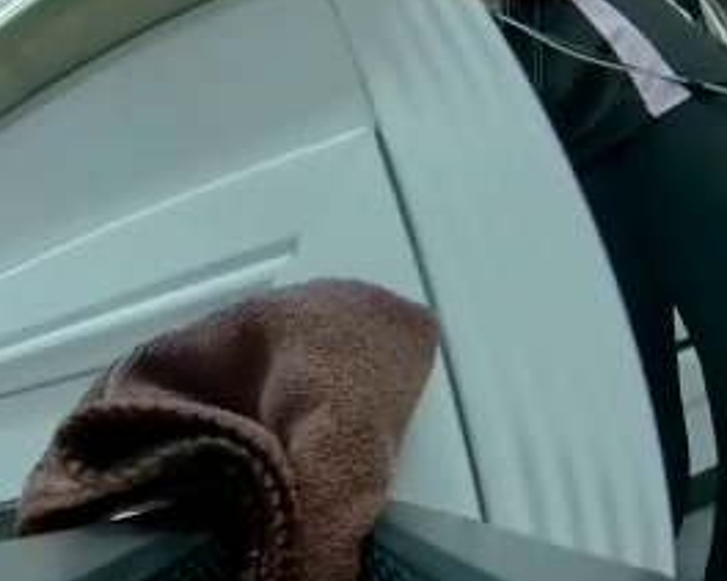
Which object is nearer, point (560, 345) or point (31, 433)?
point (560, 345)

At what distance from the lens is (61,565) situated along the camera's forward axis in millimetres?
53

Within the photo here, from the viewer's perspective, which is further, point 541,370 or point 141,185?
point 141,185

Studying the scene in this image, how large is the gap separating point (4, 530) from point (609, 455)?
0.21 meters

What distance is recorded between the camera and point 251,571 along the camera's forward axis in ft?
0.26

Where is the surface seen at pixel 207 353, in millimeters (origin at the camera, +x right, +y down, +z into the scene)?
(-37, 15, 95)

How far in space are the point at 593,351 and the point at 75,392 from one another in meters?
0.17

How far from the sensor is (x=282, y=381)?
0.300 ft

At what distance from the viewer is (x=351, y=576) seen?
0.269 ft

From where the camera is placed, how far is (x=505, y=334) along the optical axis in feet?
0.37

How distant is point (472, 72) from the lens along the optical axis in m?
0.13

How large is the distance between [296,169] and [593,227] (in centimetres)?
9.1

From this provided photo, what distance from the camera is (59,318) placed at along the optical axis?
0.13 metres

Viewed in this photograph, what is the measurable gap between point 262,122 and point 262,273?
0.183 feet

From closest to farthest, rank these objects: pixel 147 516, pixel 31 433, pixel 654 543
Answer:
1. pixel 147 516
2. pixel 654 543
3. pixel 31 433

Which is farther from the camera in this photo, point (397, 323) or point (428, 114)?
point (428, 114)

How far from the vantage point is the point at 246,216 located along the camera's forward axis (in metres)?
0.12

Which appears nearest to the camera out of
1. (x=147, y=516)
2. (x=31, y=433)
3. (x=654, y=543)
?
(x=147, y=516)

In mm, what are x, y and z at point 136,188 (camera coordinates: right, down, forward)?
(-84, -39, 138)

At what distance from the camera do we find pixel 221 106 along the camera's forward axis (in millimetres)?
140

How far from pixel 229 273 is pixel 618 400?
11.9 centimetres

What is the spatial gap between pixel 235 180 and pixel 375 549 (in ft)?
0.37

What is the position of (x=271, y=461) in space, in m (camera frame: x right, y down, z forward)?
(-0.018, 0.035, 0.080)
